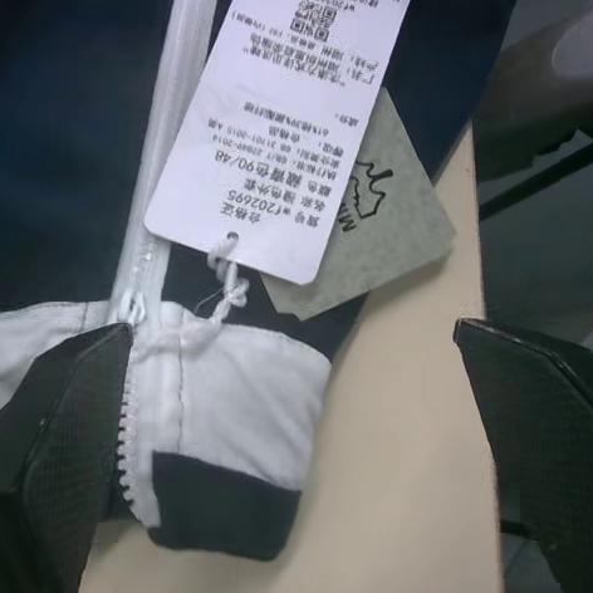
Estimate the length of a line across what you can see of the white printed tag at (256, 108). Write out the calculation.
Real size: about 5.1 cm
Edge pixels: (197, 88), (358, 144)
Apparent size = sqrt((358 - 197)^2 + (144 - 88)^2) = 170 px
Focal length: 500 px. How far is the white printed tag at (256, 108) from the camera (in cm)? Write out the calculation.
Depth = focal length * real size / apparent size = 500 * 5.1 / 170 = 15.0 cm
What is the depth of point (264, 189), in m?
0.146
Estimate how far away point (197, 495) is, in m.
0.122
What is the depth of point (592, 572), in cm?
6.4
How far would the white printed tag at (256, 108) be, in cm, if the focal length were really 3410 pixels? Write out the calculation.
Depth = focal length * real size / apparent size = 3410 * 5.1 / 170 = 102.3 cm
